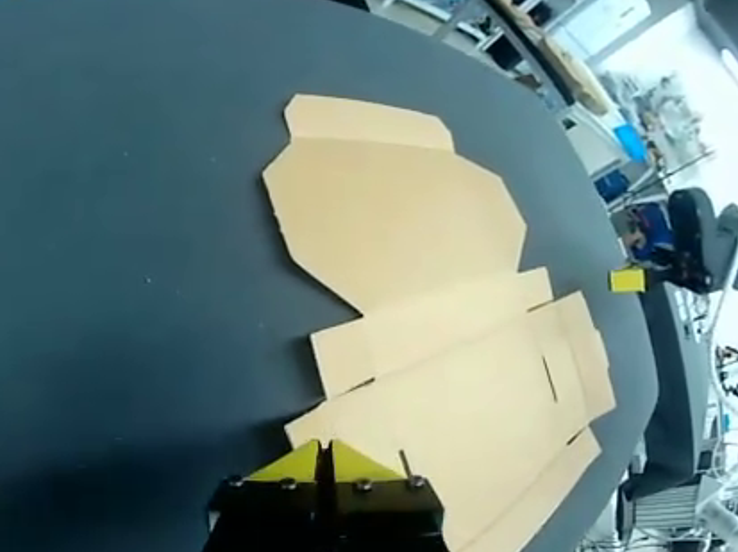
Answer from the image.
Camera-to-pixel x=524, y=208 range, in inches? Answer: 16.7 inches.
Camera-to-pixel x=458, y=143 range, in inches? Answer: 15.4 inches.
Camera-to-pixel x=206, y=93 range, in inches? Answer: 9.3 inches.
